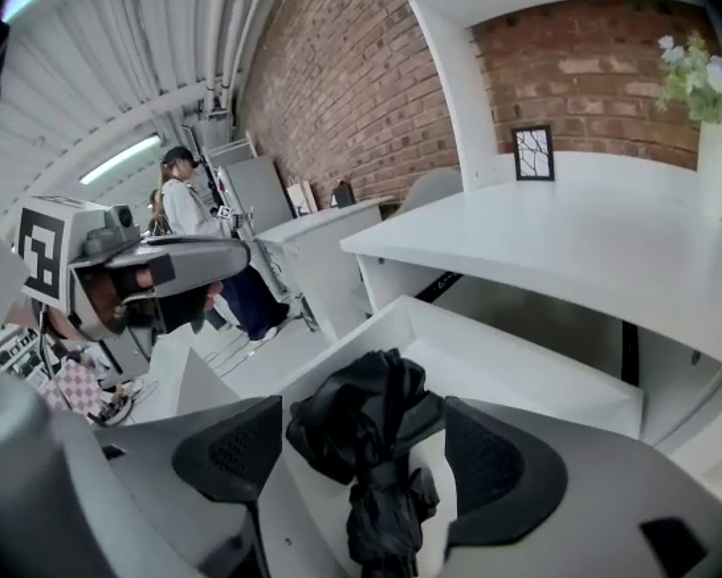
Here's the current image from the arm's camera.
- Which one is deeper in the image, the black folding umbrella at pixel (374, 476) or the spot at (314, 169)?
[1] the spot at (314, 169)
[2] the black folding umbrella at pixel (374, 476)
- [1]
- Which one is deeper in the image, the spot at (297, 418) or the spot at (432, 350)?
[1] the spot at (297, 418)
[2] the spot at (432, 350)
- [2]
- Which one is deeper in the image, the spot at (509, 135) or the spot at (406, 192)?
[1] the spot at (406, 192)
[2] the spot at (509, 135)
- [1]
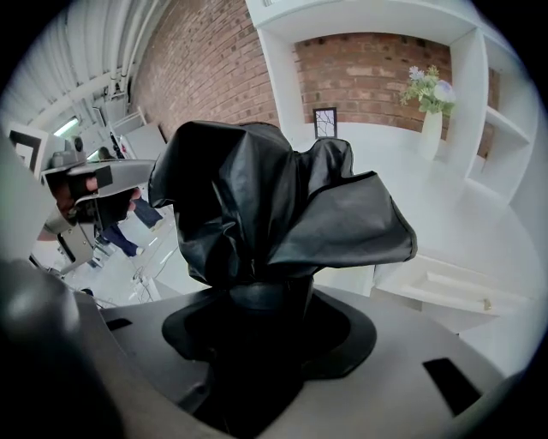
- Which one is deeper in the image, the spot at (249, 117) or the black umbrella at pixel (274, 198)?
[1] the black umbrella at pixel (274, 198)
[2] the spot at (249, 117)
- [2]
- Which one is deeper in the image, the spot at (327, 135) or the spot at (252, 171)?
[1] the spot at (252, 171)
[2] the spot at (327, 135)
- [2]
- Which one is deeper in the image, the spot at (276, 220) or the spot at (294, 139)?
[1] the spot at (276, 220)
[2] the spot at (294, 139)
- [2]
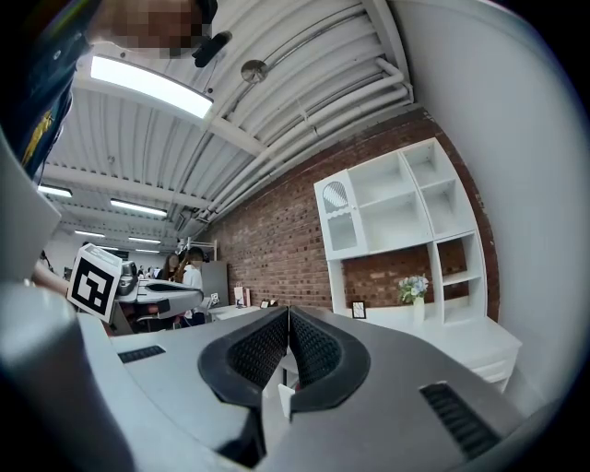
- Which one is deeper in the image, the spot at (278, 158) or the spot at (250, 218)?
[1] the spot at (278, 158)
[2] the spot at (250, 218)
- [2]
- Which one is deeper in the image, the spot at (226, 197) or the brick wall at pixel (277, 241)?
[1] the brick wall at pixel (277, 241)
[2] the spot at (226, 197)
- [2]
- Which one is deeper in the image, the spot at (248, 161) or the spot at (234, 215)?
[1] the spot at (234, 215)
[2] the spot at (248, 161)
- [1]
